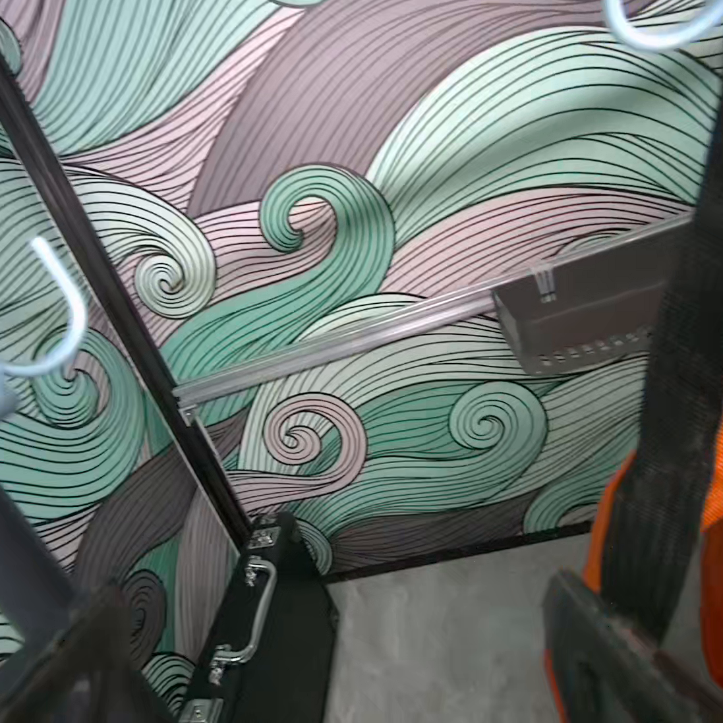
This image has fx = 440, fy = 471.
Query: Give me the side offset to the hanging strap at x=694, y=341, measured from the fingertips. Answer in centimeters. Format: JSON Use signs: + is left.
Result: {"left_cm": -9.8}
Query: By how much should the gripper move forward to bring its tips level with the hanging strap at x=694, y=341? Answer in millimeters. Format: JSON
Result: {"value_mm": 45}
